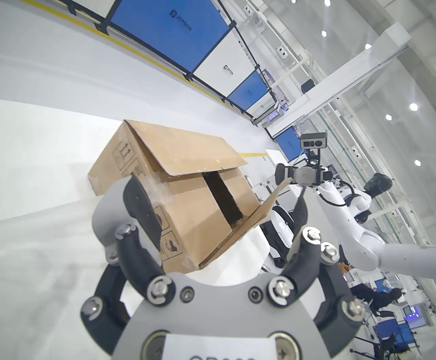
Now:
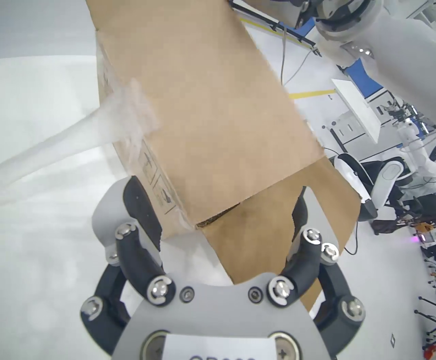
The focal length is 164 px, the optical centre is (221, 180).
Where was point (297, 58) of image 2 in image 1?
[240, 125]
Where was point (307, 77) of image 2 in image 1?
[247, 142]
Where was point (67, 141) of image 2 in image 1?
[48, 193]
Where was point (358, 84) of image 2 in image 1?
[284, 150]
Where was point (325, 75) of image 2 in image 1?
[260, 141]
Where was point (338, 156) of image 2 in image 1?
[272, 208]
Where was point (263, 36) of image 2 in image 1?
[215, 105]
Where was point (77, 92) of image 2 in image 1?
[64, 146]
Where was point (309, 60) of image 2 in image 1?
[249, 129]
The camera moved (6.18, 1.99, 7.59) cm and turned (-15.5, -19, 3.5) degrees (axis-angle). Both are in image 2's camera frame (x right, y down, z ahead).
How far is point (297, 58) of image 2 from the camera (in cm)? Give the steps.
Match in image 1: (240, 125)
Lens distortion: too large to triangulate
Estimated depth: about 305.3 cm
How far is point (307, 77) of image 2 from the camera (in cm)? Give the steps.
Match in image 1: (247, 142)
Lens distortion: small
Without the rotation = (247, 142) rotated by (15.5, 19, -3.5) degrees = (311, 78)
Parallax in x = 311 - 307 = 4 px, too small to triangulate
Estimated depth: about 291.9 cm
